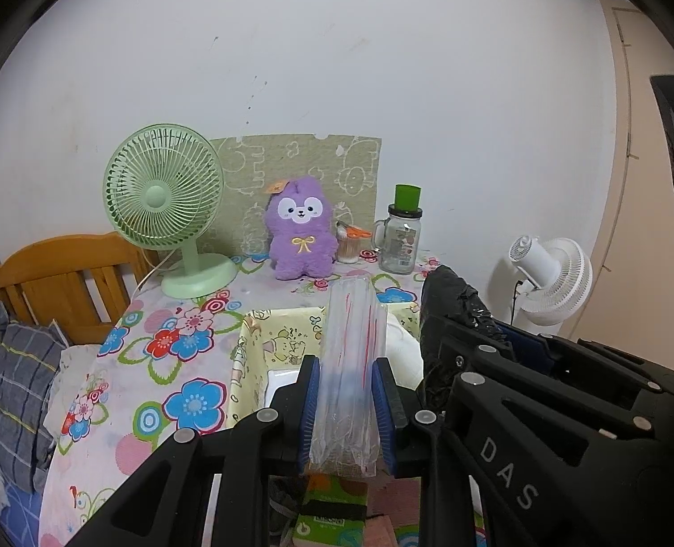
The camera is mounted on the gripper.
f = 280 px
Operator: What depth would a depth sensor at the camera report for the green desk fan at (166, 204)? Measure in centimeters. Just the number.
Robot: 35.0
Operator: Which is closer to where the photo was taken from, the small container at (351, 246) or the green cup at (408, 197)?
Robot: green cup
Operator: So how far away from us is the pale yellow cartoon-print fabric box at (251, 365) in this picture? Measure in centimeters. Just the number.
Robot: 24.2
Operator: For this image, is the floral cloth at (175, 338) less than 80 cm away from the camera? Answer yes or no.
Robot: yes
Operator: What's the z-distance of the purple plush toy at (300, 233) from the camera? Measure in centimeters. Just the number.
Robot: 52.4
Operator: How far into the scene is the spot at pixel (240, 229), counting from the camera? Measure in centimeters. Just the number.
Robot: 61.8
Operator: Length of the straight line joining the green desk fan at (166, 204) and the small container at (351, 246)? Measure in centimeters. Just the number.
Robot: 38.6
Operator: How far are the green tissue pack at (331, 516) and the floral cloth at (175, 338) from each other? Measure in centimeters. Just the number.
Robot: 34.5
